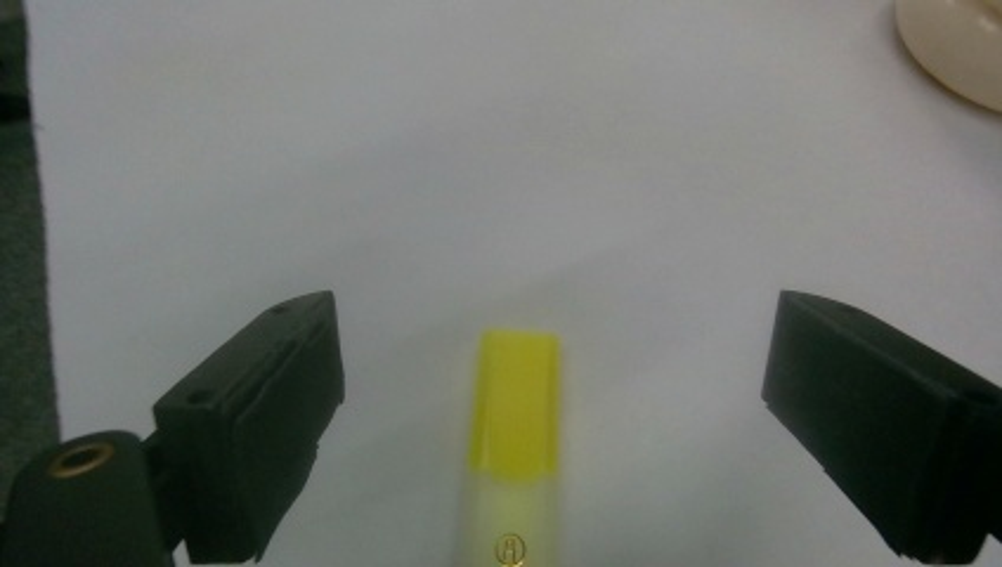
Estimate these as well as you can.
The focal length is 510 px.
(1) 50 millimetres: is the yellow cap near column 516, row 412 wider than that?
Solution: No
(2) The yellow cap near column 516, row 412, length end to end? Give it in millimeters. A rough figure will do. Spell it out.
Solution: Forty-three millimetres
(3) distance from camera to the yellow highlighter near column 509, row 523? Give it in millimeters. A rough figure will do. Spell it out.
Solution: One hundred thirty-nine millimetres
(4) I'm wondering how far the yellow cap near column 516, row 412 is from the yellow highlighter near column 509, row 523. Give it in millimeters. A rough figure will do. Spell it out.
Solution: Thirty millimetres
(5) Please report the distance between the lens and the yellow cap near column 516, row 412. Give it in millimeters. A rough figure will do. Spell it out.
Solution: One hundred fifty millimetres
